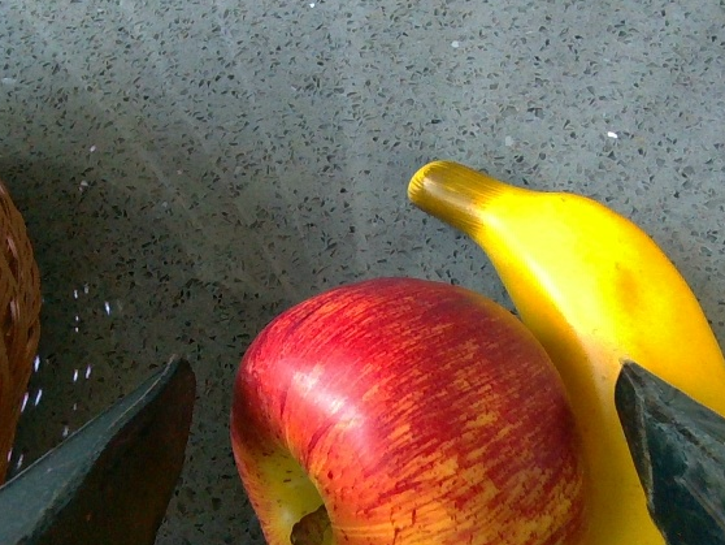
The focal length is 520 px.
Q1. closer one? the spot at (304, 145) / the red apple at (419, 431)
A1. Of the spot at (304, 145) and the red apple at (419, 431), the shallower in depth is the red apple at (419, 431).

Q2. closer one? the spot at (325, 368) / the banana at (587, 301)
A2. Of the spot at (325, 368) and the banana at (587, 301), the shallower in depth is the spot at (325, 368).

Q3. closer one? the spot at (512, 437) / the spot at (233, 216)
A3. Of the spot at (512, 437) and the spot at (233, 216), the shallower in depth is the spot at (512, 437).

